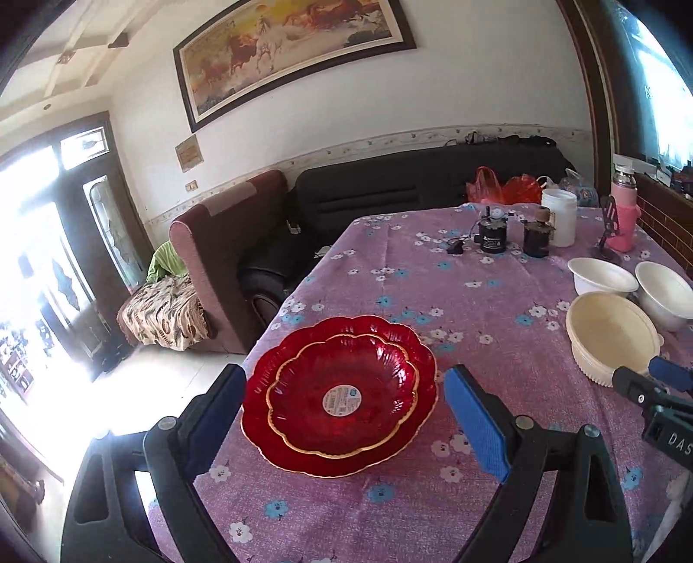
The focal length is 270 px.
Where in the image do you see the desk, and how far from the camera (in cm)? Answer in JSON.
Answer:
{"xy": [433, 269], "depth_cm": 47.0}

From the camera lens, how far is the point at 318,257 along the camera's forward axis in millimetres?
1527

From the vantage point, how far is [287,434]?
22.9cm

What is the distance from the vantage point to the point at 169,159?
1.987m

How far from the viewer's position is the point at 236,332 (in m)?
1.429

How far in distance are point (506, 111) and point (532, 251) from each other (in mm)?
1508

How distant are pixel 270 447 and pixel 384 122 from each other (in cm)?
182.5

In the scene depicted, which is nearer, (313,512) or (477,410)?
(477,410)

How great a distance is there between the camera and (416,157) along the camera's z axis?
4.624ft

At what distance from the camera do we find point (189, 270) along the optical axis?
1.233 meters

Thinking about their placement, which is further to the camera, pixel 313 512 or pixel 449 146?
pixel 449 146

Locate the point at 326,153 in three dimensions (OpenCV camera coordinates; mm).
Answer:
(-140, -982, 1705)

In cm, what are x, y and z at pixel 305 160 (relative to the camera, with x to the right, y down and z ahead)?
(-30.0, -96.4, 176.7)

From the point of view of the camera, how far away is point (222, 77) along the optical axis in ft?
4.735

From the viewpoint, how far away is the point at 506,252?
1.494 ft

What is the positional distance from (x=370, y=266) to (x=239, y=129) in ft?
6.384

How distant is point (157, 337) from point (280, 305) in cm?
119.5

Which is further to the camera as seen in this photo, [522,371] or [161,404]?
[161,404]
